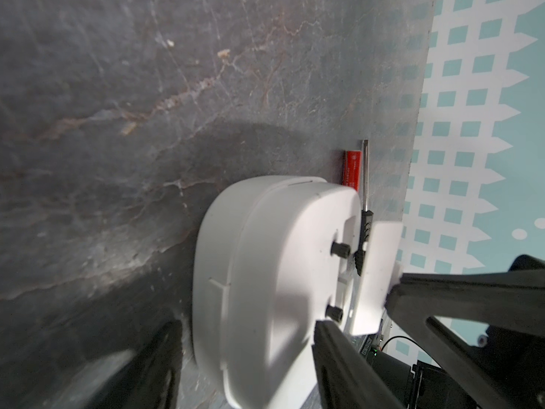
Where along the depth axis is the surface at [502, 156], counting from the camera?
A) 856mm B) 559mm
B
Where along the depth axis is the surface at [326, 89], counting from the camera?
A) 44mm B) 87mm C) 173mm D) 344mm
C
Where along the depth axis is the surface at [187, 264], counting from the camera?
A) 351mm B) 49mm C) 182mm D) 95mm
D
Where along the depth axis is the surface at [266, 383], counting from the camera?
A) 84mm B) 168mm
A
